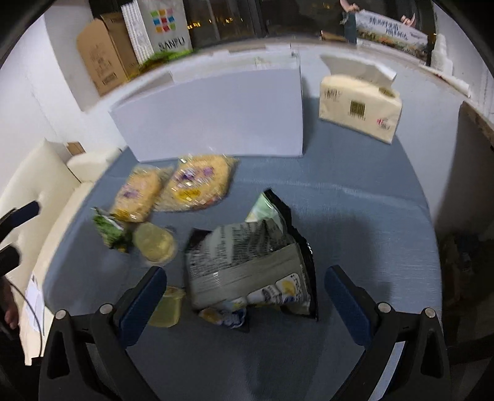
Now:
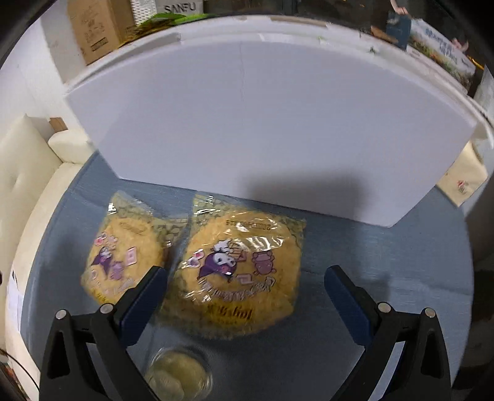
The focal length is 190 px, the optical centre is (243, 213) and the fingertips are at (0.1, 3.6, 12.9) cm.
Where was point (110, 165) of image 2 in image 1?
[134, 152]
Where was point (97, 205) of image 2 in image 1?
[122, 178]
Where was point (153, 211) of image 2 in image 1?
[157, 167]
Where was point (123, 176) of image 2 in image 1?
[141, 159]
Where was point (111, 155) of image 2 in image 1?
[136, 147]
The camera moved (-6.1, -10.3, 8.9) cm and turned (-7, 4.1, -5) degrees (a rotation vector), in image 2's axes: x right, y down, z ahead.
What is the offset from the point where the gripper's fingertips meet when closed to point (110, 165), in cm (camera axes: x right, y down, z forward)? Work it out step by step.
Match in image 1: (134, 152)
Lens distortion: too large to triangulate
Estimated depth ~ 15.5 cm
Right of the camera ~ -13.6 cm
Down from the camera ~ -4.9 cm
From the fingertips = (right, down, depth) - fingertips = (-13.6, -4.9, 15.5) - (0.1, 3.6, 12.9) = (-13.7, -8.5, 2.6) cm
Would closing now pinch that exact spot? no
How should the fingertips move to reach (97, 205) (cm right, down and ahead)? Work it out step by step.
Match in image 1: (122, 178)
Lens distortion: too large to triangulate
Estimated depth ~ 16.2 cm
Right of the camera ~ -16.0 cm
Down from the camera ~ -0.8 cm
From the fingertips = (right, down, depth) - fingertips = (-16.0, -0.8, 16.2) - (0.1, 3.6, 12.9) = (-16.1, -4.4, 3.3) cm
Would closing now pinch that exact spot? no
